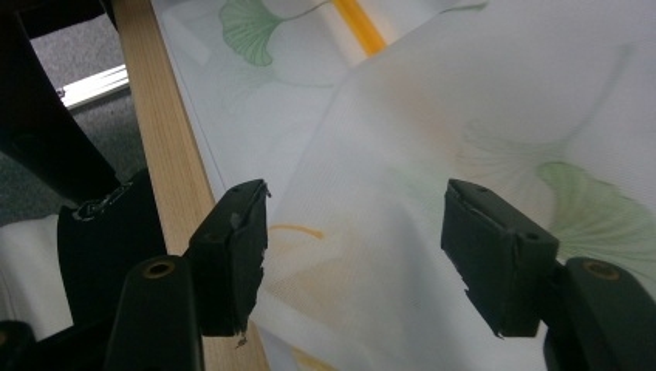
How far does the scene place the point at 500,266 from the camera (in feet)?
0.236

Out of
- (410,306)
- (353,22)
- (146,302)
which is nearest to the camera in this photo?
(146,302)

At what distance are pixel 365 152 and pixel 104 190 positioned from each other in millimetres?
331

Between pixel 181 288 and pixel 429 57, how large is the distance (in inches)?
6.13

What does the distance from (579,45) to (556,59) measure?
0.051 feet

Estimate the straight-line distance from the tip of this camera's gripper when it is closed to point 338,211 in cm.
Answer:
2.9

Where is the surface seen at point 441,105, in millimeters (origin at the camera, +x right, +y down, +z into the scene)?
(53, -37, 156)

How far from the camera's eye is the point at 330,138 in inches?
6.06

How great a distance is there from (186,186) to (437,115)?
0.403ft

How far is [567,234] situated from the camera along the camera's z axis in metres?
0.128

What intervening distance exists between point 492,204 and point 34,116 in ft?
1.175

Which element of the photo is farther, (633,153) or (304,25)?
(304,25)

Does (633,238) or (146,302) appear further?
(633,238)

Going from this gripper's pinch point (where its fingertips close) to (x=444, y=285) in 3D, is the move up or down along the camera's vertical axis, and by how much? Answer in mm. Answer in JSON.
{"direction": "down", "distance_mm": 31}

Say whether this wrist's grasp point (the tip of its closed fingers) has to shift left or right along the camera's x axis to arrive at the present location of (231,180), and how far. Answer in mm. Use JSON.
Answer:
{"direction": "left", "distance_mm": 51}

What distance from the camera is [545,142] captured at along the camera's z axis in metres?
0.144

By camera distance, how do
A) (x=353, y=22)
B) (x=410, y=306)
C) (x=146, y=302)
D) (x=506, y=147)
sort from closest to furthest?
(x=146, y=302), (x=410, y=306), (x=506, y=147), (x=353, y=22)

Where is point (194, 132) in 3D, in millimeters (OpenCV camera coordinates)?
(-64, -25, 161)

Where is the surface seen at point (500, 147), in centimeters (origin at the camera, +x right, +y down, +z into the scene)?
(7.5, -1.6, 14.5)

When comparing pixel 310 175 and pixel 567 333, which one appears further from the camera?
pixel 310 175

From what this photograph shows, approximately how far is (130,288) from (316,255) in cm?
7.9

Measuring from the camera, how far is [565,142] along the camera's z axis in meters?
0.144

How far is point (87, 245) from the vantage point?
24.8 centimetres

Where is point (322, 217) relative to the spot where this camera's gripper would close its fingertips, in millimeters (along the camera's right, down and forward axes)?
(-11, 7, 27)

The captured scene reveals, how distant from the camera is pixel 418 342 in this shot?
0.118 metres

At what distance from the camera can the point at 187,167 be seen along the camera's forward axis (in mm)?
165

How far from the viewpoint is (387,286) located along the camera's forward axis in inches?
4.97
